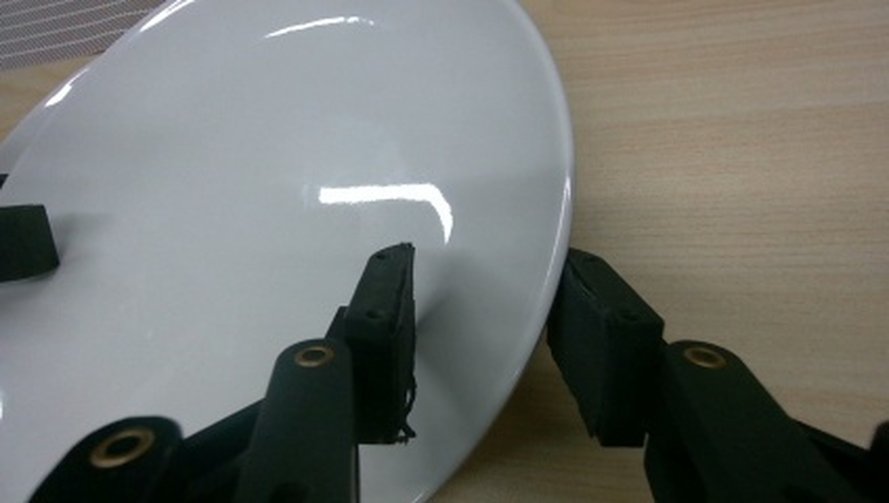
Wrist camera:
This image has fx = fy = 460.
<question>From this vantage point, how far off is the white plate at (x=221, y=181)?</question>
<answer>0.158 m</answer>
